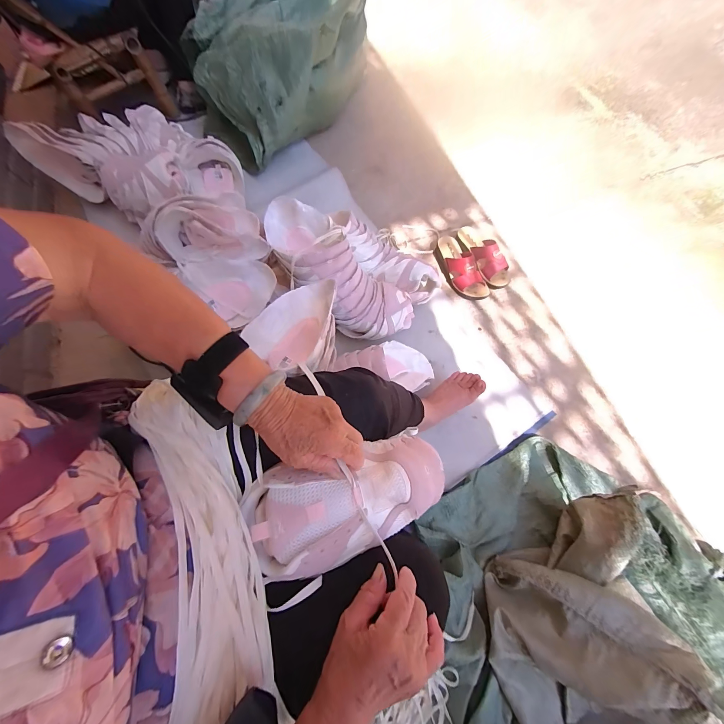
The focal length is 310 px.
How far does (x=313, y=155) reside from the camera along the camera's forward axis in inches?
42.21

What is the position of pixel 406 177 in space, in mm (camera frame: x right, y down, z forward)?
(152, -633, 1047)

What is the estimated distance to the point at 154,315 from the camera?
0.25 meters

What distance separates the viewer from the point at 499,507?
69.2cm

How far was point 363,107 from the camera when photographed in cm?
109.8

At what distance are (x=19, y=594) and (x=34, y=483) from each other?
55 mm

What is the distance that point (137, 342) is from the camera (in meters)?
0.26

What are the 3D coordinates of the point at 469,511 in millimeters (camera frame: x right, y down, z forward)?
(244, 340, 697)

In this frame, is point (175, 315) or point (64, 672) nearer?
point (64, 672)

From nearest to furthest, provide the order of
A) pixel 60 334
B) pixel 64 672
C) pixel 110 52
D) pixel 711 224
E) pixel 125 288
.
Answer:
1. pixel 64 672
2. pixel 125 288
3. pixel 60 334
4. pixel 110 52
5. pixel 711 224

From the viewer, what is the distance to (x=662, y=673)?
18.44 inches

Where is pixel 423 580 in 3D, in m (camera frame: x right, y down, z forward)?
(0.069, 0.242, 0.339)

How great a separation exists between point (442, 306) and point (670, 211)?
93.2 centimetres

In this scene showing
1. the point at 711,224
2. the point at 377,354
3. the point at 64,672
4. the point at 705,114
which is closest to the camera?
the point at 64,672

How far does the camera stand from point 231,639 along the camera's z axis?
0.904ft

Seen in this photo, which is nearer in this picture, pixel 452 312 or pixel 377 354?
pixel 377 354

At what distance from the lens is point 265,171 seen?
1.05 m

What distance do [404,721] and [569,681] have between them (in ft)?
0.96

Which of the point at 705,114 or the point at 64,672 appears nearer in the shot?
the point at 64,672

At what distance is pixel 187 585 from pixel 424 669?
0.22 meters

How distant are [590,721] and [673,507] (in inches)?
18.84

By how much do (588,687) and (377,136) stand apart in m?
1.48

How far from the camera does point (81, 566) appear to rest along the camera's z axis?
0.586 feet
